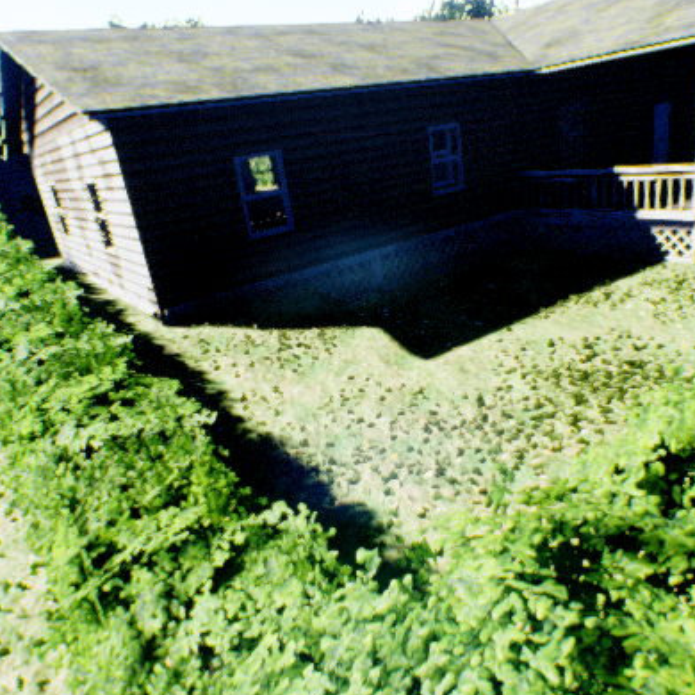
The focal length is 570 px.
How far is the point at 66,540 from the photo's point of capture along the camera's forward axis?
143 inches

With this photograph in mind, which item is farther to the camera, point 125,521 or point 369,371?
point 369,371

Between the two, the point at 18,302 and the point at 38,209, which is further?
the point at 38,209

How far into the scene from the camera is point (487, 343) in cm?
955

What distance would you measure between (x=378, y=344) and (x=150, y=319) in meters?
4.70

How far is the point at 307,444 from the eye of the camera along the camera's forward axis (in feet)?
23.8

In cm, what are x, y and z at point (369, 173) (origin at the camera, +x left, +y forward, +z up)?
(-52, 1279, 390)

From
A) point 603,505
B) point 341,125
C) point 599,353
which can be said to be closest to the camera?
point 603,505

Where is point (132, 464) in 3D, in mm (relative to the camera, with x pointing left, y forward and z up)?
(1524, 4127, -830)

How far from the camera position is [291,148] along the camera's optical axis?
1161 cm

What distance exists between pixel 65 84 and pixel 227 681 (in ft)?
32.1

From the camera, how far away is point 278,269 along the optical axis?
12.0 metres

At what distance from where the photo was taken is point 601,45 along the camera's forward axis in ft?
40.3

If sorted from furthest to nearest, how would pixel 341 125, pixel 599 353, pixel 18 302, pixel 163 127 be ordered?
pixel 341 125 → pixel 163 127 → pixel 599 353 → pixel 18 302

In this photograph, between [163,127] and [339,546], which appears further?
[163,127]

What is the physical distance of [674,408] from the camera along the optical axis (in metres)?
3.27

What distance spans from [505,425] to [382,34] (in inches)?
520

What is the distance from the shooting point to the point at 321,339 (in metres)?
10.2

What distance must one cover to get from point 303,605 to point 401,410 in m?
5.09

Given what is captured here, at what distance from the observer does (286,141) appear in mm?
11520

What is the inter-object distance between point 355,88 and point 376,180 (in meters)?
2.52

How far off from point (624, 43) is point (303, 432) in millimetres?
10630

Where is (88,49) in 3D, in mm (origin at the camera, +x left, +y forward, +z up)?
(5285, 11903, 6116)
